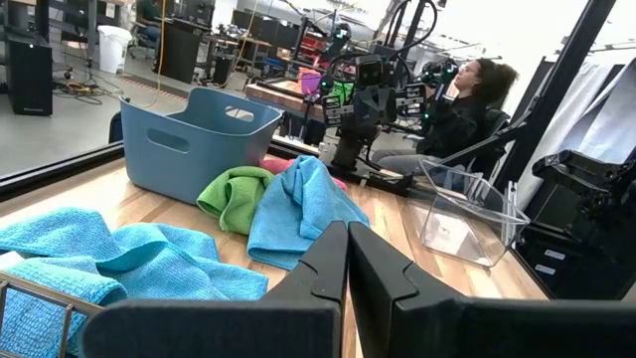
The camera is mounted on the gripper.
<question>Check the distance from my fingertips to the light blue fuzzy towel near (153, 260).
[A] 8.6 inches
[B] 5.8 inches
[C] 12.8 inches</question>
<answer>[A]</answer>
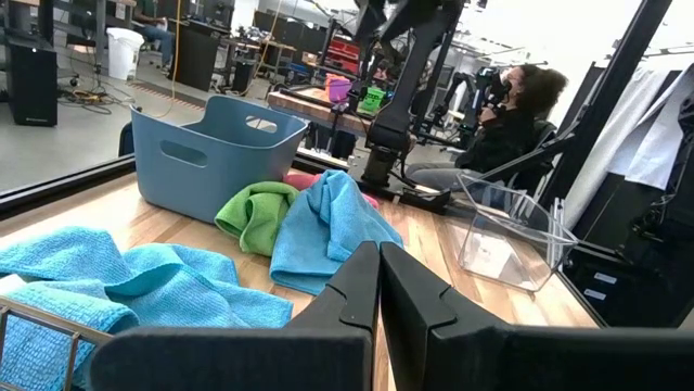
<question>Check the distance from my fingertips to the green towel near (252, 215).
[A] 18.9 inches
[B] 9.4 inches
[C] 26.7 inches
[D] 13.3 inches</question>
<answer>[D]</answer>
